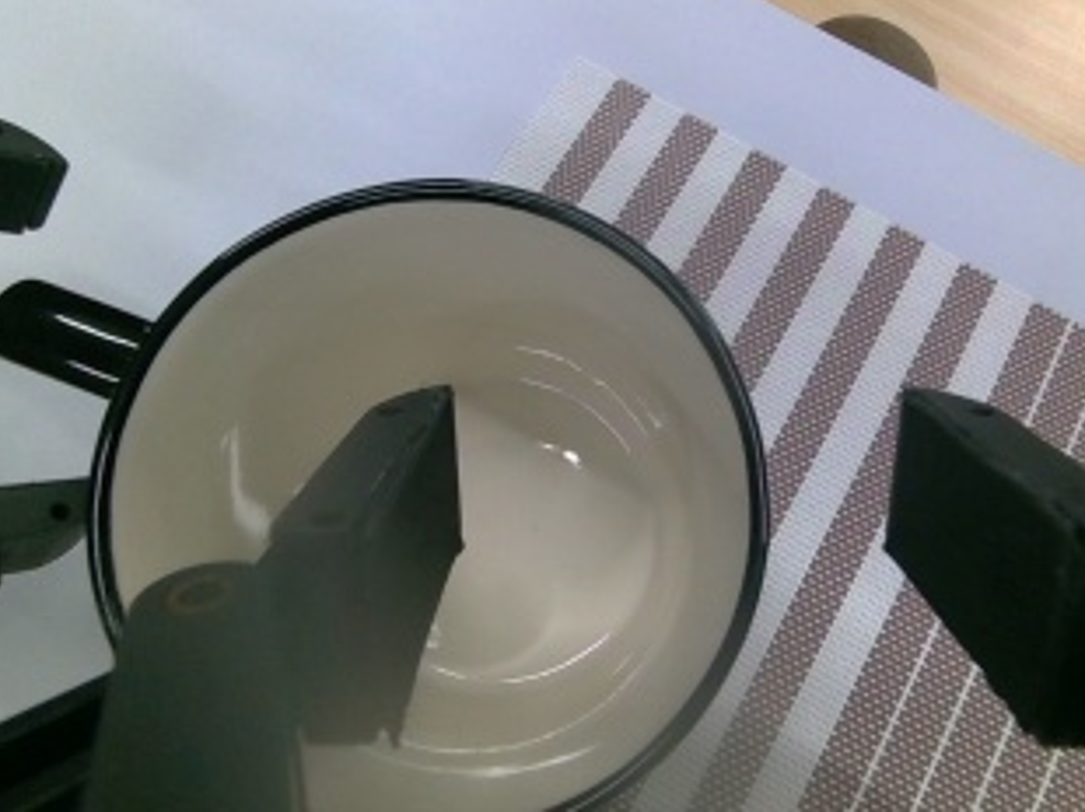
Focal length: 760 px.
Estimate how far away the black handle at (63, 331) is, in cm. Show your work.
Actual span ≈ 1.3 cm
Edge pixels: (48, 372), (77, 296)
Span in the image = √((77 - 48)² + (372 - 296)²) = 81 px
Distance = focal length × actual span / span in the image = 760 × 1.3 / 81 = 12.2 cm
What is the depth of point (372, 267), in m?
0.123
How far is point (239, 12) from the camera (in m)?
0.231
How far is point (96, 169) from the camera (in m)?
0.215
